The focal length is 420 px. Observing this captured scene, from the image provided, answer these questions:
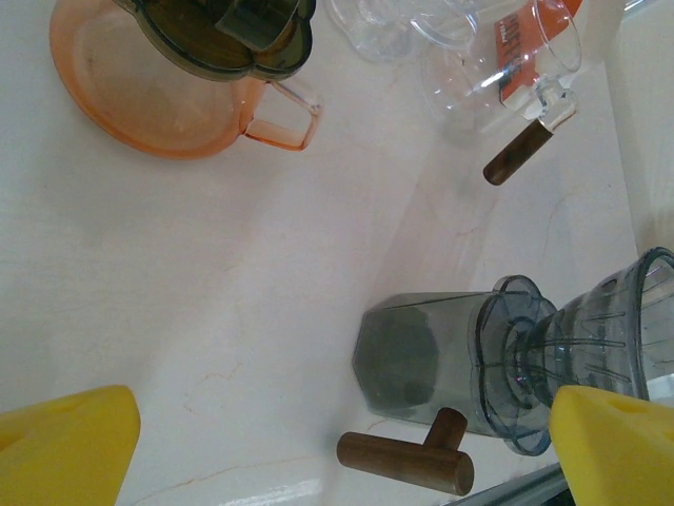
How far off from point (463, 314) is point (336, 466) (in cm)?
12.7

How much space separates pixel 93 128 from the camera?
0.208 m

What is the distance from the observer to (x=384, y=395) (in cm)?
26.2

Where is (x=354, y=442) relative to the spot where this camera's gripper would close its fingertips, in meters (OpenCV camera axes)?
(0.008, 0.073, 0.142)

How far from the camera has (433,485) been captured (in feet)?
0.643

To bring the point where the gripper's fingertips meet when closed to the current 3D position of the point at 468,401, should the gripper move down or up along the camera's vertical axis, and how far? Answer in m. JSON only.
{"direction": "down", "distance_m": 0.041}

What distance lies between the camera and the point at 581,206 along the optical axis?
22.28 inches

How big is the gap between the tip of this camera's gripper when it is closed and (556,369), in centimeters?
13.8

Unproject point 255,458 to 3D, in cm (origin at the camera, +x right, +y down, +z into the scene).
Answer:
(-4.6, 11.5, 22.9)

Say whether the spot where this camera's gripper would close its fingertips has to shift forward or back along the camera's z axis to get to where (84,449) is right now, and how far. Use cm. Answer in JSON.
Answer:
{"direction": "back", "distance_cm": 1.7}

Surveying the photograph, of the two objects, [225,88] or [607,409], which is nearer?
[607,409]

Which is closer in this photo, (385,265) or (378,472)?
(378,472)

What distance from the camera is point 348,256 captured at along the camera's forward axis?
295 mm

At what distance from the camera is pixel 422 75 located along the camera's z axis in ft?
1.276

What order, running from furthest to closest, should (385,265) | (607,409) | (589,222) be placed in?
(589,222) → (385,265) → (607,409)

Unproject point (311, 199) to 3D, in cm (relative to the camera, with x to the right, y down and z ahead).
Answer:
(-1.8, -3.6, 28.4)

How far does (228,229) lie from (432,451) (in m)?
0.163

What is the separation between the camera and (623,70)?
0.758 meters

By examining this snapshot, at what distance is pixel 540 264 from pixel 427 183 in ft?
0.641

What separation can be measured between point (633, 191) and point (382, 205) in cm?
64.0

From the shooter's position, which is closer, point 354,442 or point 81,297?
point 81,297

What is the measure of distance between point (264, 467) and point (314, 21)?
309mm

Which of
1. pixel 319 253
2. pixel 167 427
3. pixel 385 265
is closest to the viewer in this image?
pixel 167 427

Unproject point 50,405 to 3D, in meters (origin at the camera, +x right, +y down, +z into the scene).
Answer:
(-0.057, 0.030, 0.081)

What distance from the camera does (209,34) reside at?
0.490 feet

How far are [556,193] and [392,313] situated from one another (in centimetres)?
36.5

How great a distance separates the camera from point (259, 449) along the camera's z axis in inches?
9.12
